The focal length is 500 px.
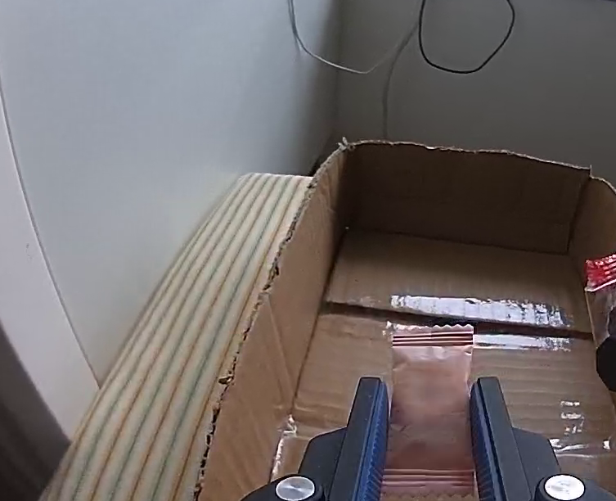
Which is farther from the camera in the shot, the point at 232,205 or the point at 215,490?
the point at 232,205

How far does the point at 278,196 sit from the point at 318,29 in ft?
0.981

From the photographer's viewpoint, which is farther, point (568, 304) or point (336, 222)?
point (336, 222)

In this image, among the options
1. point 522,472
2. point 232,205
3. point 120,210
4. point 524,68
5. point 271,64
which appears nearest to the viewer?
point 522,472

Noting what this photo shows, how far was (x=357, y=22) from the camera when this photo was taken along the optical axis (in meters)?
0.671

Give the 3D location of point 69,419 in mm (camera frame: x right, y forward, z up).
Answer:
(-113, 203, -74)

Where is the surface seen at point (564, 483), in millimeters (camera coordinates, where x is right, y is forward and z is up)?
(40, 68, -39)

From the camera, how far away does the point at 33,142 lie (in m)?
0.177

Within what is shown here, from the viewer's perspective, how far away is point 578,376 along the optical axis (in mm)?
218

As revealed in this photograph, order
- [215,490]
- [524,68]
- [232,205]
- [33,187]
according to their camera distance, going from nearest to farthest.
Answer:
[215,490] → [33,187] → [232,205] → [524,68]

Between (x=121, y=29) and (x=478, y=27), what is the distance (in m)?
0.564

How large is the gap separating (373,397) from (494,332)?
6.39 inches

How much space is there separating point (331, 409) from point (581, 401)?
4.69 inches

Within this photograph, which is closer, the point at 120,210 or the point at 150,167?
the point at 120,210

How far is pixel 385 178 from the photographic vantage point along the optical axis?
309 mm

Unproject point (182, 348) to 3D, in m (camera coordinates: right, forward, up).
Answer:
(-0.067, 0.254, -0.049)

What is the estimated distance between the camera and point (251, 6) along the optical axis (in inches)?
14.58

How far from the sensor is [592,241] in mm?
266

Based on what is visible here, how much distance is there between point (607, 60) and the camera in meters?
0.595

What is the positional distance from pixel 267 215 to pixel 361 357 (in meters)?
0.152

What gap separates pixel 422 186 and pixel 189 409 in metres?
0.190

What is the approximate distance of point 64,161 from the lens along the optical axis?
0.653 feet

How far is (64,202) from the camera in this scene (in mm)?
204
